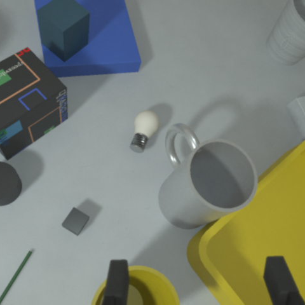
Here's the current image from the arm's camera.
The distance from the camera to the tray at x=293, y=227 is 14.6 inches.
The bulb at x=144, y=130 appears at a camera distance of 13.8 inches.
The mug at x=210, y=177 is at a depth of 13.7 inches.
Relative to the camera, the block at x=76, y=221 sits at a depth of 12.1 inches.
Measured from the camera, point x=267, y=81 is 17.7 inches away.
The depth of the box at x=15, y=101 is 11.2 inches.
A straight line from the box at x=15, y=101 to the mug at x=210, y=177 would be 8.2 inches long.
